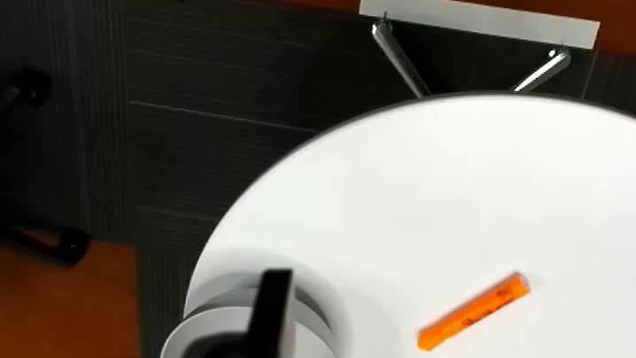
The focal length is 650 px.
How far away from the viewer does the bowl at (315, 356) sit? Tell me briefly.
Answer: The bowl at (315, 356) appears at a camera distance of 0.60 m.
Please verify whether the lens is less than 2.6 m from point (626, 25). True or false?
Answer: true
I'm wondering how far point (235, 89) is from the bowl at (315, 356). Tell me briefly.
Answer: Straight-line distance, the bowl at (315, 356) to point (235, 89): 0.81 m.
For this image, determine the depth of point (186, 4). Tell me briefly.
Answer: Along the camera's viewing axis, point (186, 4) is 1.26 m out.
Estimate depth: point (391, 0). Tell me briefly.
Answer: Looking through the camera, point (391, 0) is about 1.23 m away.
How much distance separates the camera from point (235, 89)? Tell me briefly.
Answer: The range from the camera to point (235, 89) is 1.32 m.
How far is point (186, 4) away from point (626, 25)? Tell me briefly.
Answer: The distance from point (186, 4) to point (626, 25) is 0.82 m.
